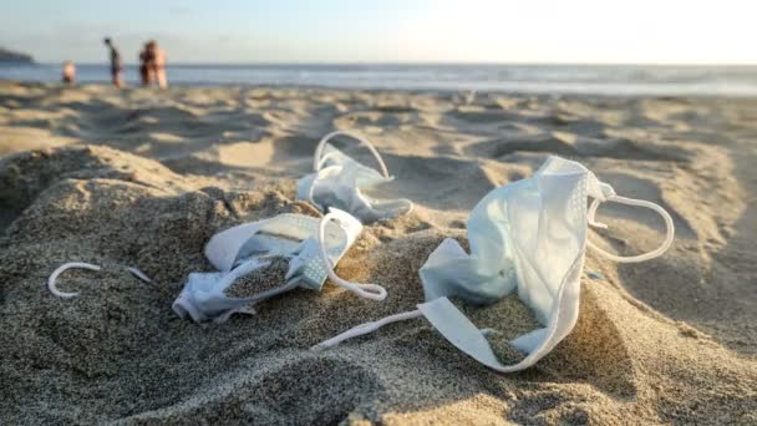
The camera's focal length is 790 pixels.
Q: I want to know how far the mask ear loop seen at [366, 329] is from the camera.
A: About 520 mm from the camera.
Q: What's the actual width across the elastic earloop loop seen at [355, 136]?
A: About 60 mm across.
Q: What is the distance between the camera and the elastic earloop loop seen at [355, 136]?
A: About 689 mm from the camera.
